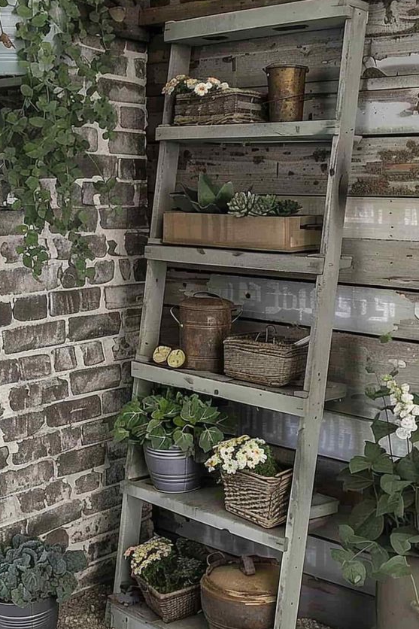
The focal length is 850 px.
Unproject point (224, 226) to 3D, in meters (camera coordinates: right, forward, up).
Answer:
(0.04, 2.51, 0.26)

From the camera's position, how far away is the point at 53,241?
9.01ft

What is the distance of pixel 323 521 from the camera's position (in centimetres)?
260

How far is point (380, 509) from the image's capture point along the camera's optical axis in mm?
2194

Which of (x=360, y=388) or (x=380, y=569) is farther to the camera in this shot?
(x=360, y=388)

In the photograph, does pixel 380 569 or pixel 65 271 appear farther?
pixel 65 271

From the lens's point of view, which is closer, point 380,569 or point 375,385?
point 380,569

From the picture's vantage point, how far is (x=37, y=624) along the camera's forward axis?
2.50 m

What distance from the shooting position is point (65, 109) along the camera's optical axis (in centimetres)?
237

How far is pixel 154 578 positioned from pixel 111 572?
1.40ft

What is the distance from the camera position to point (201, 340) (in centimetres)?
261

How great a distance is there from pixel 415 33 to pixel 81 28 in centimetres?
96

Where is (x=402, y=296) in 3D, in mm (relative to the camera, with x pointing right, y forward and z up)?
(552, 2438, 53)

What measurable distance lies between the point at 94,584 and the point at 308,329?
3.94 ft

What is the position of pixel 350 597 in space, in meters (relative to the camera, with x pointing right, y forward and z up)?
(0.44, 2.64, -0.89)

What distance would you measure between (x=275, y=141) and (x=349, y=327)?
23.5 inches

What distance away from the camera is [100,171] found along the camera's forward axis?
282 centimetres

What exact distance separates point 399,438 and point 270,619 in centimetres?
63

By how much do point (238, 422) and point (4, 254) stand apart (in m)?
0.94

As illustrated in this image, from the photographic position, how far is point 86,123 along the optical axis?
2585 millimetres

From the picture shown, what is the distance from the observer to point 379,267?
97.4 inches
